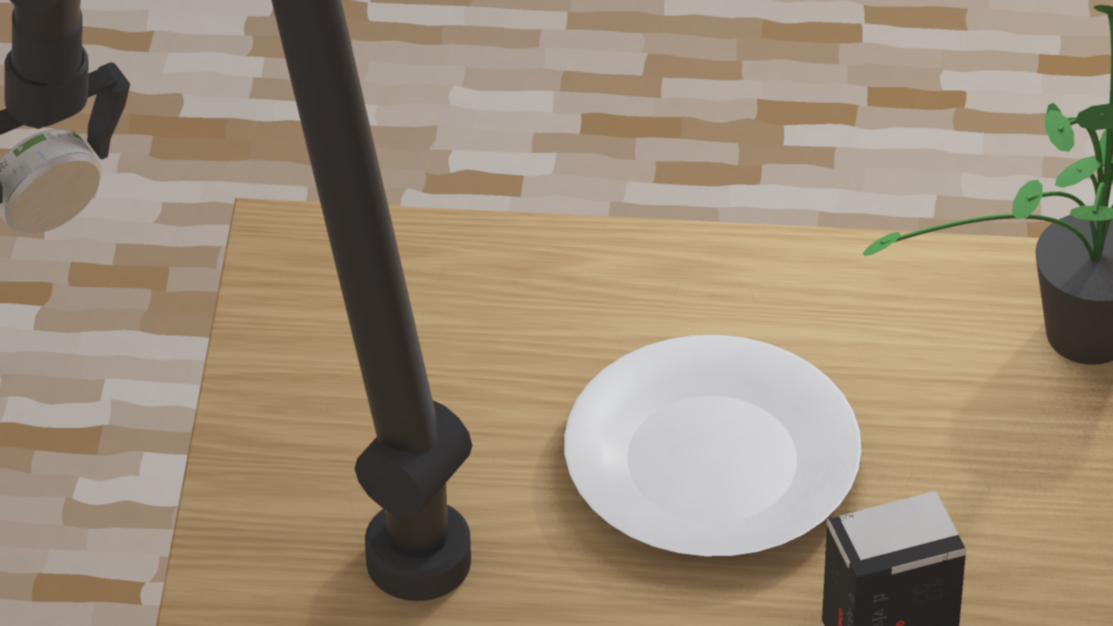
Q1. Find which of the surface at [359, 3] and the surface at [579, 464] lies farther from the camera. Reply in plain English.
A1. Between the surface at [359, 3] and the surface at [579, 464], the one lying at greater depth is the surface at [359, 3].

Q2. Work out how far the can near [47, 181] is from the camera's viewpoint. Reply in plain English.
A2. From the viewpoint of this photo, the can near [47, 181] is 3.32 meters away.

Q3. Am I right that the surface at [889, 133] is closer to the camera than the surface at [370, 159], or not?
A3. nope

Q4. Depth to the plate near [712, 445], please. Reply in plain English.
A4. The camera is separated from the plate near [712, 445] by 3.48 meters.

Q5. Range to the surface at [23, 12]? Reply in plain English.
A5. Seen from the camera, the surface at [23, 12] lies at a depth of 3.17 meters.

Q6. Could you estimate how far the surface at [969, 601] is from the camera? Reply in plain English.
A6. The camera is separated from the surface at [969, 601] by 3.37 meters.

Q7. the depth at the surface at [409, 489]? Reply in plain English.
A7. Along the camera's viewing axis, the surface at [409, 489] is 3.28 meters out.

